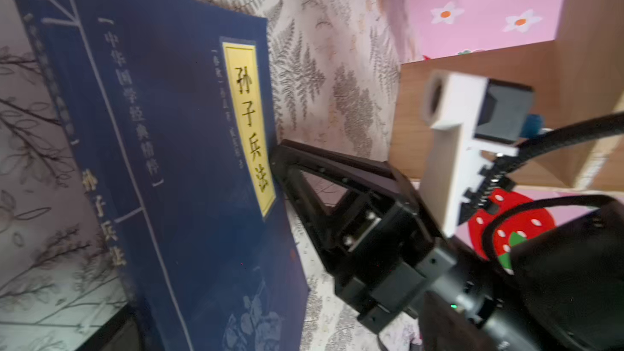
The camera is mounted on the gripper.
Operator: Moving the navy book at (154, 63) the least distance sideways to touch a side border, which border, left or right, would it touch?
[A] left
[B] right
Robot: [A]
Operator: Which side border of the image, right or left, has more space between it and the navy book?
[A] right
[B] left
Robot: [A]
